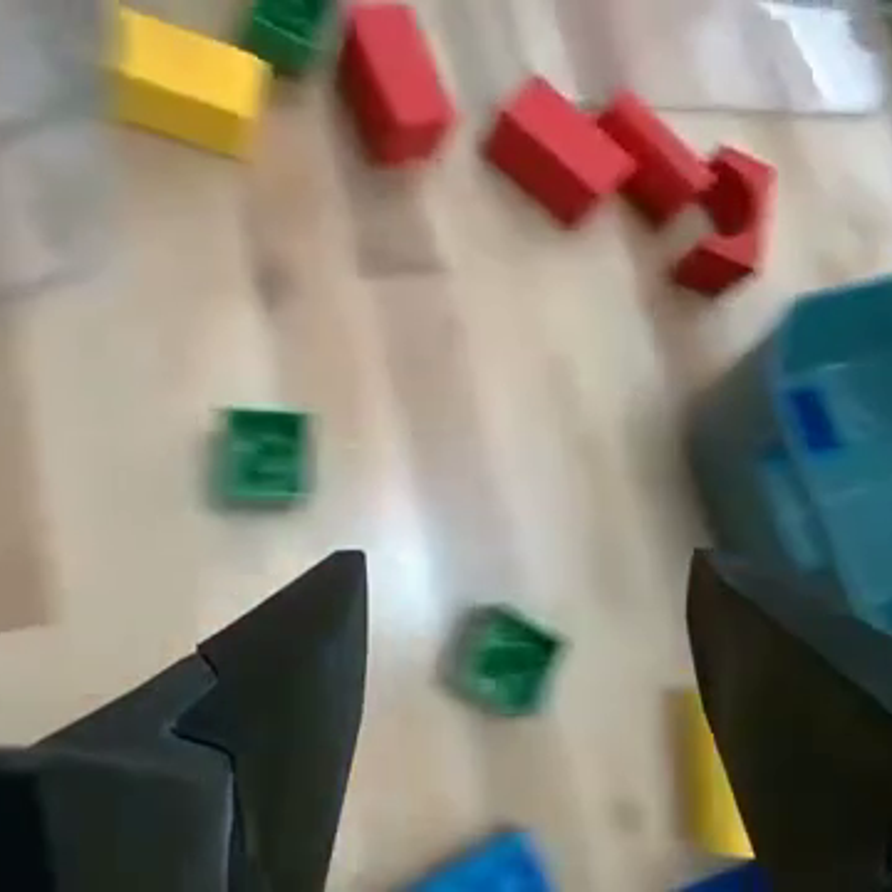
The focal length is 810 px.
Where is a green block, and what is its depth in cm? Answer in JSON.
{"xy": [504, 655], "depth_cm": 29.8}
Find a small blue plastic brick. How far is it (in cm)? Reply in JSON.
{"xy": [499, 853], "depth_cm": 27.6}
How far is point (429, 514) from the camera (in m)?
0.32
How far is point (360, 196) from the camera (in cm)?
35.0
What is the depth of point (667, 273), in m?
0.39
